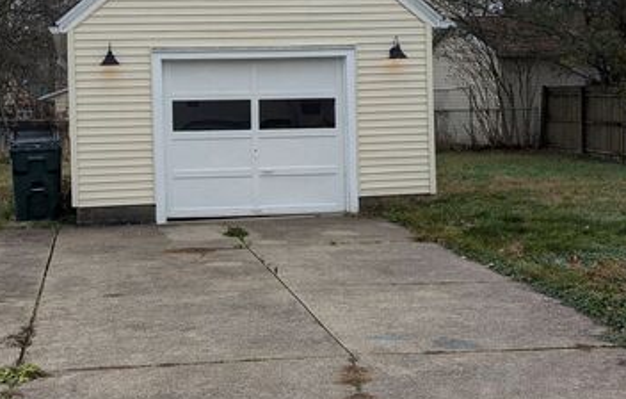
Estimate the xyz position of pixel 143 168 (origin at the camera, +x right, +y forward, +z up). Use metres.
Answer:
(-2.29, 13.42, 0.42)

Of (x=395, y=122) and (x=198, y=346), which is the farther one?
(x=395, y=122)

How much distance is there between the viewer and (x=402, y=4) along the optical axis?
14047 millimetres

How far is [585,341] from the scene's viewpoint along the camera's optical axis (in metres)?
6.93

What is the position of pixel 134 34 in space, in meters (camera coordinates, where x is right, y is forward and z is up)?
(-2.38, 13.19, 2.19)

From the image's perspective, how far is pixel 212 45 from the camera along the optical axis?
13408mm

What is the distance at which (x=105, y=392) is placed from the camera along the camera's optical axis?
5769mm

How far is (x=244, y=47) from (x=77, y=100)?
2359mm

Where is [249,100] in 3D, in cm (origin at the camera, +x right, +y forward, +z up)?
(-87, 1376, 136)

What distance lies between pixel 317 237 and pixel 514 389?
624 centimetres

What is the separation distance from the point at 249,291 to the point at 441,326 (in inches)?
78.3

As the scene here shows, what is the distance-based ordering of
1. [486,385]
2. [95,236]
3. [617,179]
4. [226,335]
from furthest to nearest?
1. [617,179]
2. [95,236]
3. [226,335]
4. [486,385]

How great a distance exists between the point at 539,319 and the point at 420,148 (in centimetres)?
697

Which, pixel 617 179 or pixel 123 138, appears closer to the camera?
pixel 123 138

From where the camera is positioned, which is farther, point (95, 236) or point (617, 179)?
point (617, 179)

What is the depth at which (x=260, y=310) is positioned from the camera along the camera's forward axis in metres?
7.92

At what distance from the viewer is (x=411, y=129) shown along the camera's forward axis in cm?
1433

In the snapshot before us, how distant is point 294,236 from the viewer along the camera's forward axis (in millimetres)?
12161

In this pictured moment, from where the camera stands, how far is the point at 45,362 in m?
6.40

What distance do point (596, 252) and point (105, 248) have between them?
5.24 m

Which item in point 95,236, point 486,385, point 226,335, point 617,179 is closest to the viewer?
point 486,385

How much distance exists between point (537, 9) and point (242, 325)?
2114 centimetres

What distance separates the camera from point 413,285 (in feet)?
29.4
